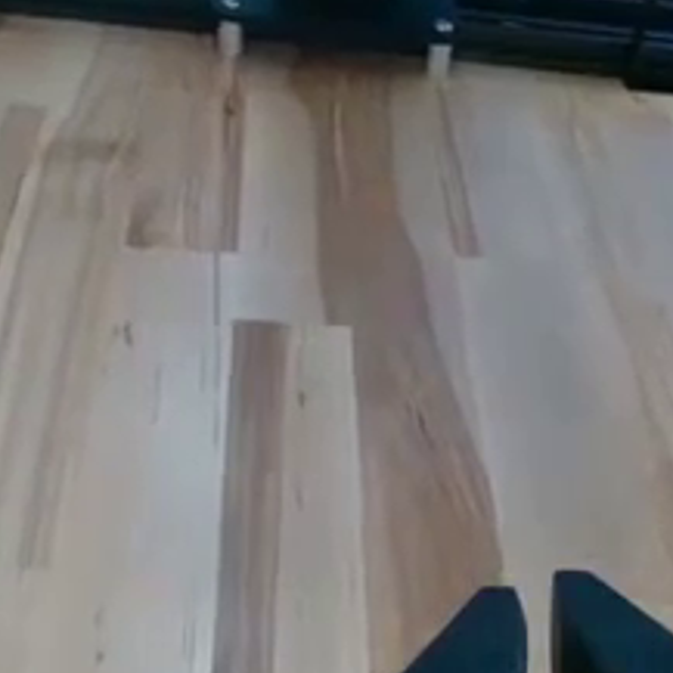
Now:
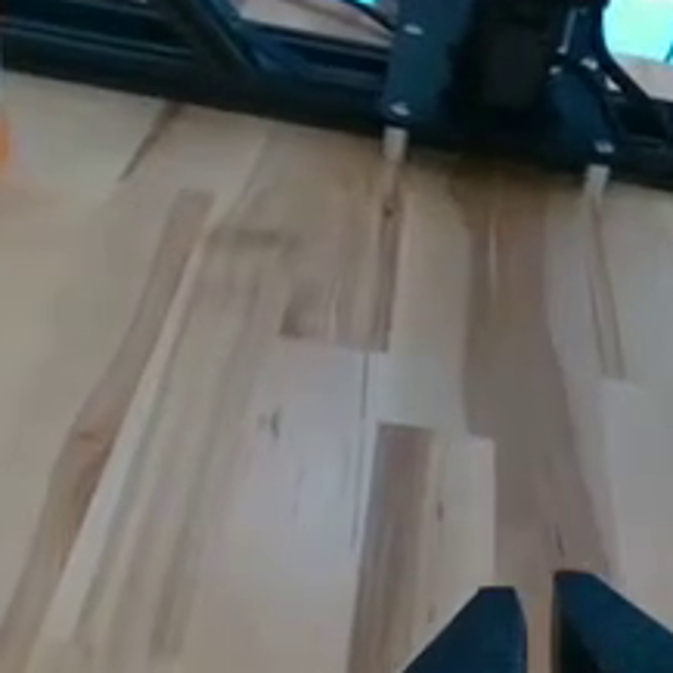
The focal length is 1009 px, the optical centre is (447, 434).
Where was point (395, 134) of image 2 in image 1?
[230, 29]
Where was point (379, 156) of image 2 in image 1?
[216, 53]
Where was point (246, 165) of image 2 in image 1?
[77, 74]
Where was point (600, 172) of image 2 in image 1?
[442, 51]
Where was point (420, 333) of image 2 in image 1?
[270, 229]
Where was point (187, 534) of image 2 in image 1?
[48, 450]
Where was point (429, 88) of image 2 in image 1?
out of view
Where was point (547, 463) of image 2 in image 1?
[404, 345]
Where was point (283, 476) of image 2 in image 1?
[141, 383]
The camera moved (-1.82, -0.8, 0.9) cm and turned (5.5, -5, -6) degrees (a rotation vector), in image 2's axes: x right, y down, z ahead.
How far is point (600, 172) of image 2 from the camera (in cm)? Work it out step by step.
Match in image 1: (442, 51)
Lens distortion: small
Corrected for the turn = (442, 51) rotated by (-5.5, 5, 6) degrees = (563, 163)
Shift in x = 563 - 600 = -37 px
Pixels from centre = 563 - 447 = 116 px
Depth = (focal length * move right - pixels from centre * move ahead) / shift = (1009 * (-1.82) - 116 * 0.9) / (-37) = (-1836.38 - 104.4) / (-37) = -1940.78 / (-37) = 52.5 cm
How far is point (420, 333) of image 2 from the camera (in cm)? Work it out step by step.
Match in image 1: (270, 229)
Lens distortion: small
Corrected for the turn = (270, 229) rotated by (-5.5, 5, 6) degrees = (378, 317)
Shift in x = 378 - 420 = -42 px
Pixels from centre = 378 - 447 = -69 px
Depth = (focal length * move right - pixels from centre * move ahead) / shift = (1009 * (-1.82) - (-69) * 0.9) / (-42) = (-1836.38 - (-62.1)) / (-42) = -1774.28 / (-42) = 42.2 cm
